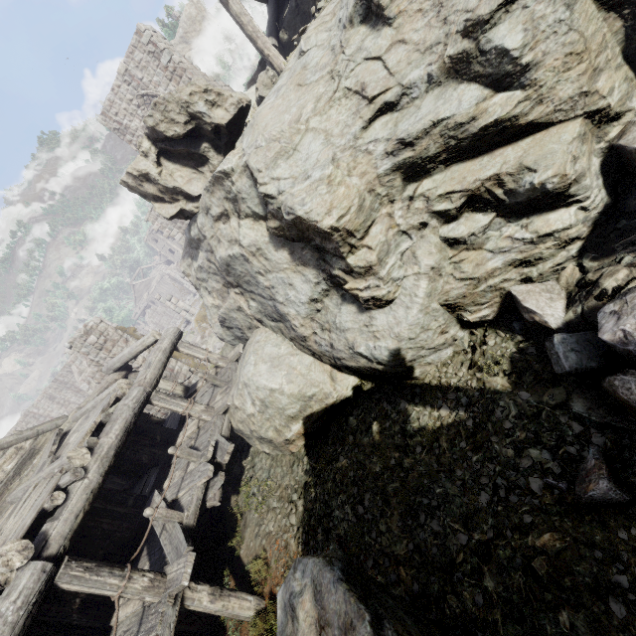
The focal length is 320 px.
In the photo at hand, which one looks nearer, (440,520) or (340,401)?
(440,520)

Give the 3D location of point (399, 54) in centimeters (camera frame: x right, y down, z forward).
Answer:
(119, -382, 461)

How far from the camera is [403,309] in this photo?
5.62 meters

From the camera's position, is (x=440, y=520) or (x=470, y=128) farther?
(x=440, y=520)

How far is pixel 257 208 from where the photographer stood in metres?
6.78

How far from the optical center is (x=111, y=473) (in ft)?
36.6

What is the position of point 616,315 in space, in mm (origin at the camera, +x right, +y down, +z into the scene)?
(3144, -26, 3348)

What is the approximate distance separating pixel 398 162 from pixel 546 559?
5508 millimetres

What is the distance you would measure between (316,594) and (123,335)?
15.9 meters

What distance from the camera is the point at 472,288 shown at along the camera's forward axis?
5.23 meters

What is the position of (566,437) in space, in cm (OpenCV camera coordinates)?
(319, 154, 408)

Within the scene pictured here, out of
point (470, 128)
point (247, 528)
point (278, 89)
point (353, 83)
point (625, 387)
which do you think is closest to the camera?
point (625, 387)

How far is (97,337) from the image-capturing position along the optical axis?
1449 cm

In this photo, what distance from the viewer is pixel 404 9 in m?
4.58

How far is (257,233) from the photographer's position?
712 cm

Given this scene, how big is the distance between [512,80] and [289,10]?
8595 mm

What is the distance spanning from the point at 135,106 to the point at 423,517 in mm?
24834

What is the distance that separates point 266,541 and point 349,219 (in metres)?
7.64

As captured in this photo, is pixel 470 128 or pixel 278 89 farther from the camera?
pixel 278 89

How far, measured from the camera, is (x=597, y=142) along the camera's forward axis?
430cm

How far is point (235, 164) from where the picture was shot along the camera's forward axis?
6.55 m

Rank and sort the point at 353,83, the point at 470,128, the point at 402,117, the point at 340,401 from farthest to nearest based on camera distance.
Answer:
the point at 340,401 → the point at 353,83 → the point at 402,117 → the point at 470,128

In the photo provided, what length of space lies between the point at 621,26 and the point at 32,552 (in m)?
11.2
